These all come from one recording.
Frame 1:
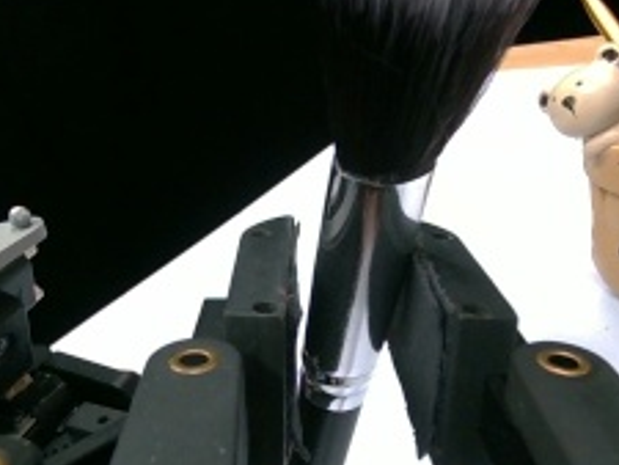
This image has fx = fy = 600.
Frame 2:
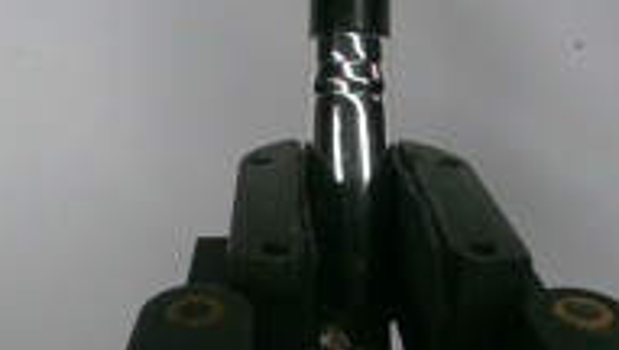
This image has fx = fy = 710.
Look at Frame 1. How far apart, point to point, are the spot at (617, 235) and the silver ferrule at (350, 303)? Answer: It's about 17.3 centimetres.
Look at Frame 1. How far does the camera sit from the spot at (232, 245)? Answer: Maybe 48.8 centimetres.
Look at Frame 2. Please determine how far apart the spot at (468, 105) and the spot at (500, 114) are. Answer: Looks like 0.8 centimetres.
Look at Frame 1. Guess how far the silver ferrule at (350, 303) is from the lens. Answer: The silver ferrule at (350, 303) sits about 9.2 centimetres away.
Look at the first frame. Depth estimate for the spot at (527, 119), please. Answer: That's 43.8 centimetres.
